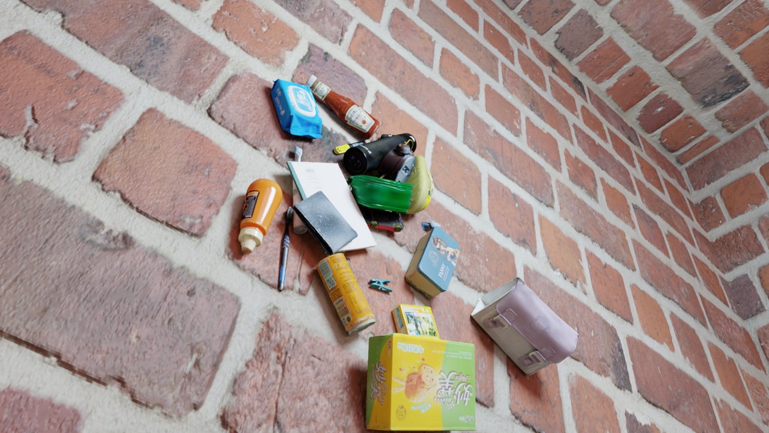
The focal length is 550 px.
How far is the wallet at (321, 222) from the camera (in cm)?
107.6
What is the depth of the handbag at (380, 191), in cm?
122.7
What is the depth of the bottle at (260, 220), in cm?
99.2
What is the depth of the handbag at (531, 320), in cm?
125.2
